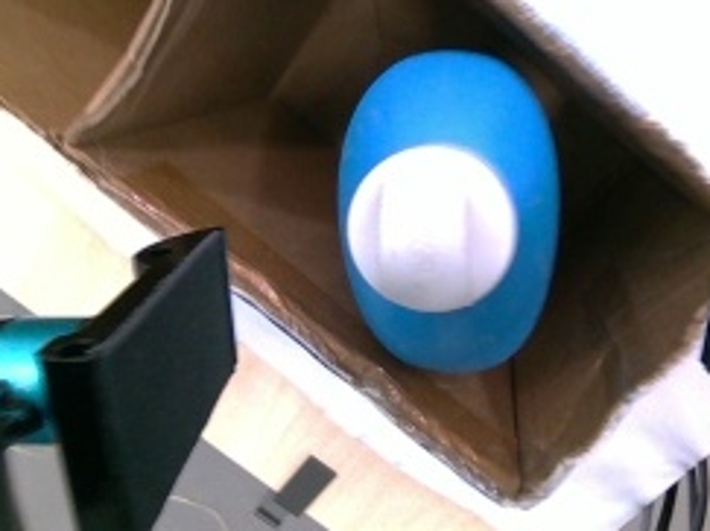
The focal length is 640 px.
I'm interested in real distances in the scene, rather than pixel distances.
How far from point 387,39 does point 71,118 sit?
0.536 ft

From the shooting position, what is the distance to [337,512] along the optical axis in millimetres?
407

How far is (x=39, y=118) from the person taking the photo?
16.7 cm

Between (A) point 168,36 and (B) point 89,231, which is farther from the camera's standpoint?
(B) point 89,231

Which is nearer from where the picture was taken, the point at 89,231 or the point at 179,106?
the point at 179,106

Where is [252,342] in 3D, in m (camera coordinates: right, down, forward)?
(-0.057, 0.044, 0.372)

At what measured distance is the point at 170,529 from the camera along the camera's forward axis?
133.8cm

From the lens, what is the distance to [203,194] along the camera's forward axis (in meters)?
0.189

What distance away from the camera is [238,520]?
1.299 metres

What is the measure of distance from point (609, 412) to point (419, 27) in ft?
0.666

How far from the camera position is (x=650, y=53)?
27.4 cm

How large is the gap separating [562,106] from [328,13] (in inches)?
4.65

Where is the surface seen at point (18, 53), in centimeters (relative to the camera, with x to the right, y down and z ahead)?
(-9.4, -6.0, 18.6)

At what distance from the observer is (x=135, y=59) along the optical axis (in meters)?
0.156

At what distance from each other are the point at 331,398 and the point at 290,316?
211 mm

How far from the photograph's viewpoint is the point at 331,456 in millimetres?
394

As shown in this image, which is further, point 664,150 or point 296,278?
point 296,278
